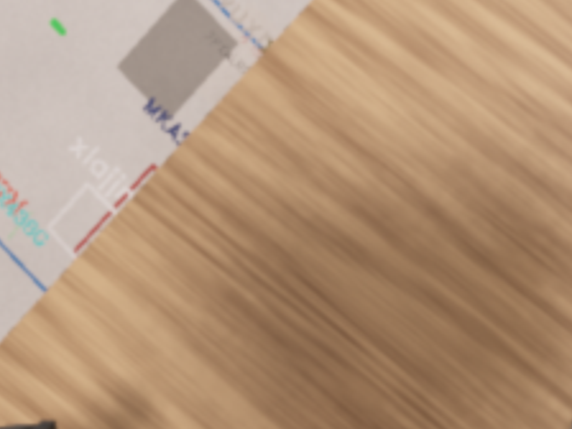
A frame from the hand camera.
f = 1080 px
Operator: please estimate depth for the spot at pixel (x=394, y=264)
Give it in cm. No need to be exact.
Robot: Around 16 cm.
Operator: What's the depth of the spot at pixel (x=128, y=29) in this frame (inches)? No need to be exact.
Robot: Around 7 in.
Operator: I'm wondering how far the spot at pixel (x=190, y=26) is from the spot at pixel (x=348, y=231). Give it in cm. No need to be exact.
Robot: Around 4 cm.
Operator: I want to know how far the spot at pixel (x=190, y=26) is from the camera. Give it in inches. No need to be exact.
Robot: Around 7 in.
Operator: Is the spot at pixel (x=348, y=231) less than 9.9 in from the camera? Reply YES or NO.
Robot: YES.
